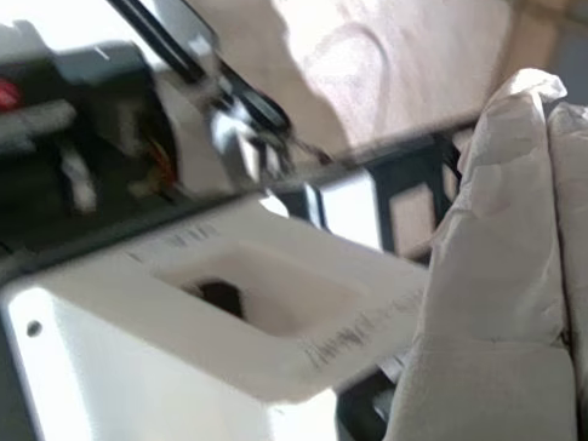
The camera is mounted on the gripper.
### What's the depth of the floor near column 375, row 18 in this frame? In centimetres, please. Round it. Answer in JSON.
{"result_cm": 134}

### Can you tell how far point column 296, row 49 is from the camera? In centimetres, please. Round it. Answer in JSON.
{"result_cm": 126}

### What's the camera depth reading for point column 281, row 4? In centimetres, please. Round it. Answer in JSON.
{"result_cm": 121}

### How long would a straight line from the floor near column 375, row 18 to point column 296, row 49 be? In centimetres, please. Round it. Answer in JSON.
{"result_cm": 17}

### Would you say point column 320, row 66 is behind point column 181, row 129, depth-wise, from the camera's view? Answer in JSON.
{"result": true}

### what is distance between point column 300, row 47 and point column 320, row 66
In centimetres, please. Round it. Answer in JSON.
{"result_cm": 5}

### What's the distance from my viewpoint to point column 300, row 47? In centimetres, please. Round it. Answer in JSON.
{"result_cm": 127}

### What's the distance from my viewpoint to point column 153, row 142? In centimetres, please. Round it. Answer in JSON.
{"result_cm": 85}

